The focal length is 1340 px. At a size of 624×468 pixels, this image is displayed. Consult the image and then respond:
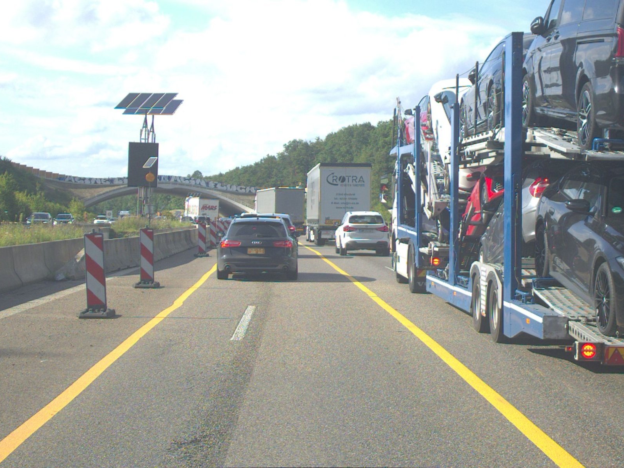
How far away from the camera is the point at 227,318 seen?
1942cm

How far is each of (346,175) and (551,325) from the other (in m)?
52.1

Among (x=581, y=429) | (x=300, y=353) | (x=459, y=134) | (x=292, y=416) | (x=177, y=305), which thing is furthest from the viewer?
(x=459, y=134)

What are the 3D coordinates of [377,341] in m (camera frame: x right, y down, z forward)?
(0.79, 1.28, 16.11)

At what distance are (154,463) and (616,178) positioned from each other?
6.41m

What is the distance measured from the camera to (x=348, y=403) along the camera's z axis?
10.8m

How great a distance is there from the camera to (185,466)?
8.09 m

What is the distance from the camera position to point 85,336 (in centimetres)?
1631

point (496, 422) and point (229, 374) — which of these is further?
point (229, 374)

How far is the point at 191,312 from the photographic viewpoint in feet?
66.2

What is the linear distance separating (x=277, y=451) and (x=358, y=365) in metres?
4.96

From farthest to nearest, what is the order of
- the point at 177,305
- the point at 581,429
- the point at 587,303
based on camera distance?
1. the point at 177,305
2. the point at 587,303
3. the point at 581,429

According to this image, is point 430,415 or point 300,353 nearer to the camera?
point 430,415

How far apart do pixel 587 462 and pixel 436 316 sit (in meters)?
11.8

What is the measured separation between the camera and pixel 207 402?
1076cm

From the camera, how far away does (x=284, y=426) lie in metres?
9.66

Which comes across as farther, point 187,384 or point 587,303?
point 587,303

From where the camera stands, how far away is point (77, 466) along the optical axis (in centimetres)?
796

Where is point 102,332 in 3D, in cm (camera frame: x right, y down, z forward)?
(-265, 124, 1696)

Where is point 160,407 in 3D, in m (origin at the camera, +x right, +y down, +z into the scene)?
(-1.19, 1.35, 10.50)

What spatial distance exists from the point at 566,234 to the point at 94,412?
5978mm

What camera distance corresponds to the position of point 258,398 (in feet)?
36.2

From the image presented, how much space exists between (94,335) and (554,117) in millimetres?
6106
